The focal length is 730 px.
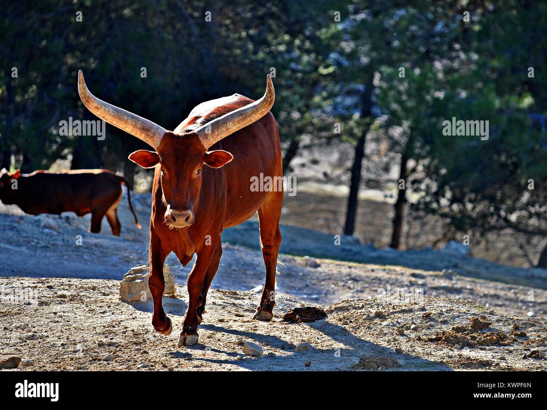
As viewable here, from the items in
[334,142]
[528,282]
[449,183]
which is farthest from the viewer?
[334,142]

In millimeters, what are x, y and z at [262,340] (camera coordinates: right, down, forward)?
(-102, 1281, 6945)

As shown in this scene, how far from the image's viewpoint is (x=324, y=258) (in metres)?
16.1

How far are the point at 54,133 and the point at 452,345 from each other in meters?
13.4

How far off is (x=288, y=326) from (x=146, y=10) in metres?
13.9

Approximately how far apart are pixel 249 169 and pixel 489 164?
1254 centimetres

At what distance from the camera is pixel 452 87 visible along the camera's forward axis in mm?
17861

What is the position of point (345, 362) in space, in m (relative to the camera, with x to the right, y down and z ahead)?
(0.61, 1.33, 6.21)

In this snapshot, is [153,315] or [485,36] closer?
[153,315]

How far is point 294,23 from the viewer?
71.2 feet

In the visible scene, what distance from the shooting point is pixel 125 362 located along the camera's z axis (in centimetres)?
602

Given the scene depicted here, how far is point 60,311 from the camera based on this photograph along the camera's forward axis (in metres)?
7.55

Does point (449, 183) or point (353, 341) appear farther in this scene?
point (449, 183)

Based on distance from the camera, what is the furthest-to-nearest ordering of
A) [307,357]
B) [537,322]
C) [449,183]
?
[449,183], [537,322], [307,357]

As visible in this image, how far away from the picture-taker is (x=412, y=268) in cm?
1548

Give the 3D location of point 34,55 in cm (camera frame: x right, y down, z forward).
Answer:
(-599, -375, 1840)

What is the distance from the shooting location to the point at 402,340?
7.07 metres

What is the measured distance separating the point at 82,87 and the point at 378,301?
4169 mm

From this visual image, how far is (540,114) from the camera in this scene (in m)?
18.8

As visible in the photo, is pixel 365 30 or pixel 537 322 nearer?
pixel 537 322

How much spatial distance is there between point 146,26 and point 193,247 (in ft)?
46.8

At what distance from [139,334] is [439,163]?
1289 cm

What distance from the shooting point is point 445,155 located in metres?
17.8
